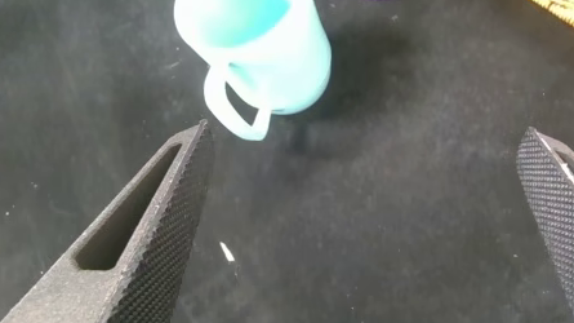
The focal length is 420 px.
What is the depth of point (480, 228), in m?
0.249
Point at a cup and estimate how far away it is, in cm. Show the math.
Pixel: (247, 18)
Edges: (203, 58), (316, 12)
Size in the image = √((316 - 203)² + (58 - 12)²) = 122 px
True size ≈ 7.2 cm
Depth = focal length · true size / size in the image = 420 · 7.2 / 122 = 24.8 cm
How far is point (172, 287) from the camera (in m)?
0.101
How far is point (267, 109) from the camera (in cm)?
28.2
